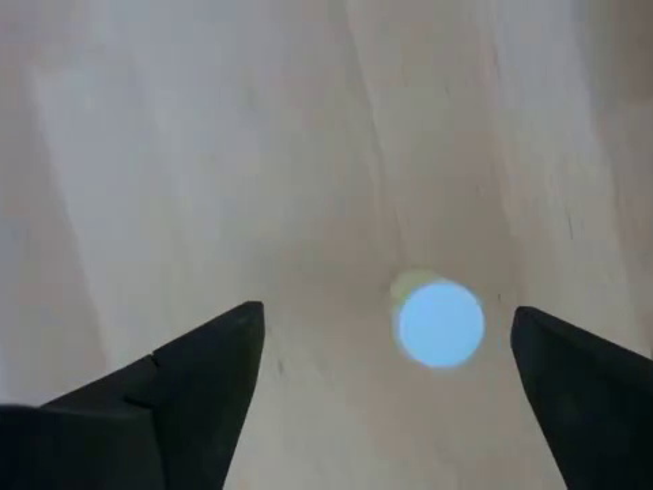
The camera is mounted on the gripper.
- distance camera to the small bottle seen at <438, 324>: 0.130 meters.
- estimated 3D distance, the small bottle seen at <438, 324> to the point at <304, 455>: 0.108 meters.
- depth to the point at <304, 455>: 0.198 meters.
- lens-to-point at <324, 312> distance: 0.194 meters.
